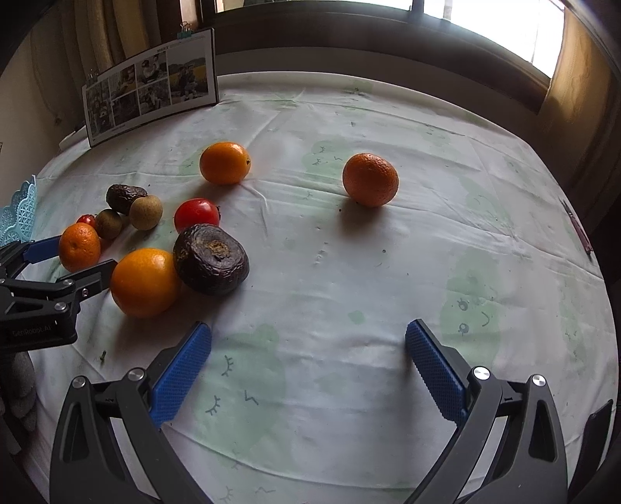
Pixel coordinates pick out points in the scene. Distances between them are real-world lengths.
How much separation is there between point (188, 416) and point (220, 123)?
30.0 cm

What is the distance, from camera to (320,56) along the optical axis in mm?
486

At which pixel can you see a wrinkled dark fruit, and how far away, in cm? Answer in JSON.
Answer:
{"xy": [210, 259], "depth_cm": 10.9}

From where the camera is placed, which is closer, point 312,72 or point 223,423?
point 223,423

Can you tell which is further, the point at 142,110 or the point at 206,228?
the point at 142,110

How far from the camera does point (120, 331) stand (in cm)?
10.9

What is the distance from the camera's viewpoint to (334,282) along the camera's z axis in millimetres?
129

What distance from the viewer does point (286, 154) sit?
20.2 centimetres

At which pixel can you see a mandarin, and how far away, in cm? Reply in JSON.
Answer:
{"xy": [370, 179], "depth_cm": 14.3}

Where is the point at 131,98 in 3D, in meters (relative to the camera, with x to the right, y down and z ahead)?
(-0.308, -0.276, 0.260)

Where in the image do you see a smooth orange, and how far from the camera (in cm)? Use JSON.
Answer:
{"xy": [144, 282], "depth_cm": 9.7}

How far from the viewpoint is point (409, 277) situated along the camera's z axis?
0.430 feet

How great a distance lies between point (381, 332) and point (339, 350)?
2.3 centimetres

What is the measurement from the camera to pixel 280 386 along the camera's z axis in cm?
9.8

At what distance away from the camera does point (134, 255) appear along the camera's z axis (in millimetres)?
103

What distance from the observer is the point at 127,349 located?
0.340ft

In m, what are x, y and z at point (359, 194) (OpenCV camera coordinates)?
(0.034, -0.041, 0.151)

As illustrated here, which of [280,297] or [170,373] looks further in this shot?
[280,297]

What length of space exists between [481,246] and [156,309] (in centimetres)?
21.3

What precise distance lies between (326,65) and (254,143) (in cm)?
51.3
